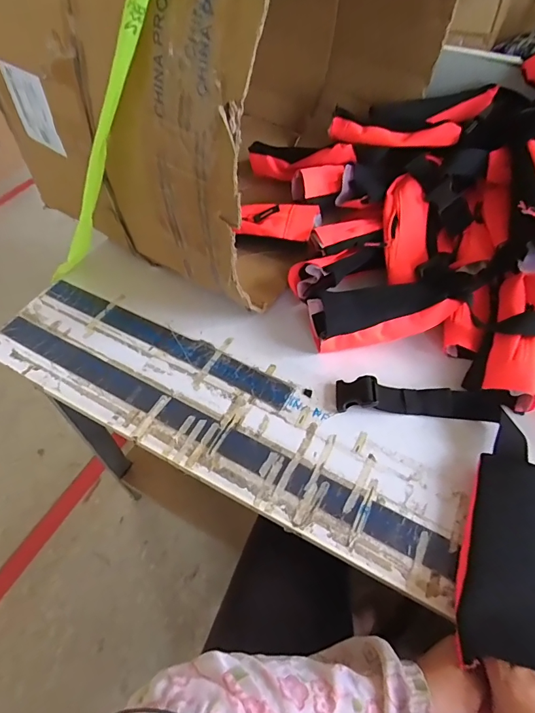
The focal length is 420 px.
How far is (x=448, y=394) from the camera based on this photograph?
0.560 meters

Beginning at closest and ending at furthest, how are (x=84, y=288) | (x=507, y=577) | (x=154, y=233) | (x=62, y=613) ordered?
(x=507, y=577) < (x=154, y=233) < (x=84, y=288) < (x=62, y=613)

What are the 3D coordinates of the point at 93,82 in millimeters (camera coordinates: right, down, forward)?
(-192, -302, 458)

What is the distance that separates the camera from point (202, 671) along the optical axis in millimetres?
311

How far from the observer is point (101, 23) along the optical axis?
1.375ft

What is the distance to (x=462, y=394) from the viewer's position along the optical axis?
1.818 ft

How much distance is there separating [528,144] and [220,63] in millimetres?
492

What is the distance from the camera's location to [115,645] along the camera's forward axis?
1005mm

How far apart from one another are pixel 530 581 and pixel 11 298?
177.4 centimetres

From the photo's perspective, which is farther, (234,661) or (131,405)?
(131,405)

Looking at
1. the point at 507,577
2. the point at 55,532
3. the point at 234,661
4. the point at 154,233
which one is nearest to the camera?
the point at 234,661

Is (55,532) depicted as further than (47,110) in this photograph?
Yes

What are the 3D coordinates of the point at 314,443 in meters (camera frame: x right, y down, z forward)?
(0.062, 0.113, 0.540)

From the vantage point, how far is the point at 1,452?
1.312 metres

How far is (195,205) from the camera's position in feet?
1.559

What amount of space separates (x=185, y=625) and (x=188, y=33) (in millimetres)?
1193

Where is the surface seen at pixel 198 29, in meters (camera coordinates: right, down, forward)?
(-0.060, -0.284, 0.362)

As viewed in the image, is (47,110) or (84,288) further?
(84,288)

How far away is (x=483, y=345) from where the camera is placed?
0.573 meters

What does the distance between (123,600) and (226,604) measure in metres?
0.692

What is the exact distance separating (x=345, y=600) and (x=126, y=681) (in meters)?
0.751

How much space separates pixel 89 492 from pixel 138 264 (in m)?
0.815

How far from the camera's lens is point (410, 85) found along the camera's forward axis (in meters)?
0.779
